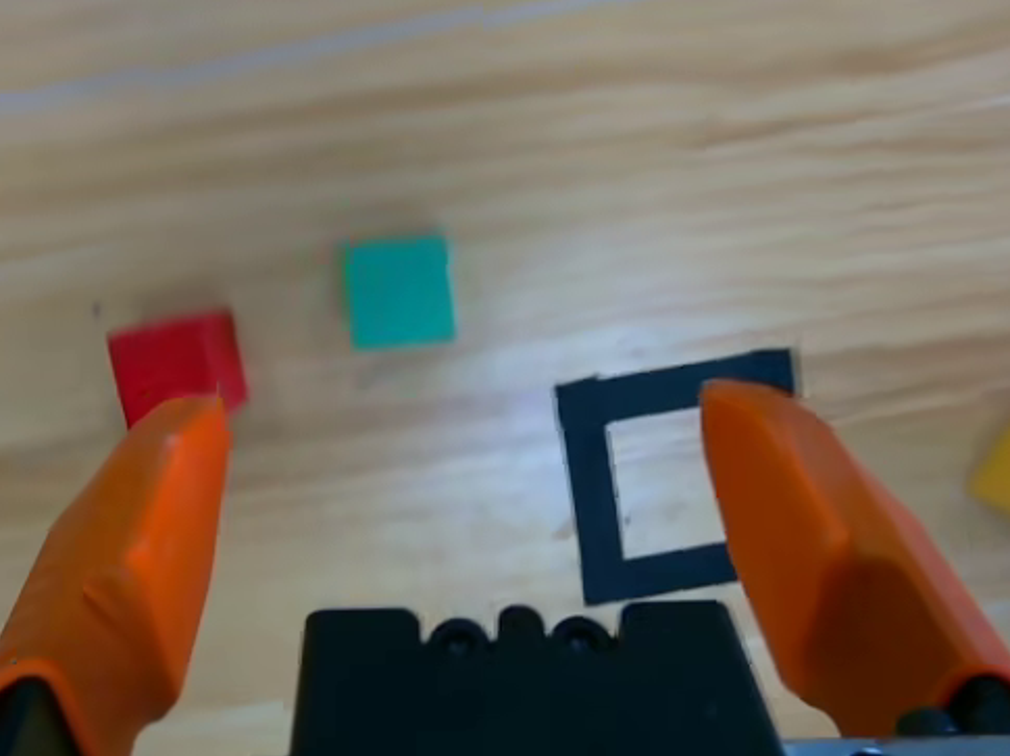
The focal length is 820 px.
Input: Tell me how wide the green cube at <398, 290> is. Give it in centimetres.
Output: Roughly 4.1 centimetres.
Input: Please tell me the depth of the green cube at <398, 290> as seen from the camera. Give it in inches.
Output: Roughly 12.1 inches.
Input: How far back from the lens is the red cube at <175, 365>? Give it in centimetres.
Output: Roughly 31.2 centimetres.
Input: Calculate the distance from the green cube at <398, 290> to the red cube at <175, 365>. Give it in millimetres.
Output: Roughly 89 millimetres.
